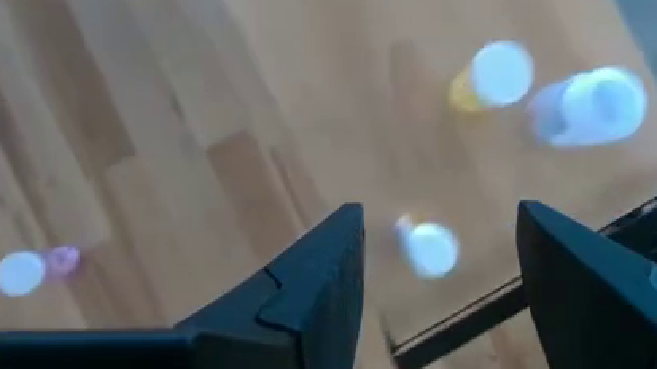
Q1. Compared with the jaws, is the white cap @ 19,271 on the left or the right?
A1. Left.

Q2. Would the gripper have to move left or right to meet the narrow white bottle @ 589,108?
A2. Right.

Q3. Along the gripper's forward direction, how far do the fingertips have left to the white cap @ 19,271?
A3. About 17.5 cm.

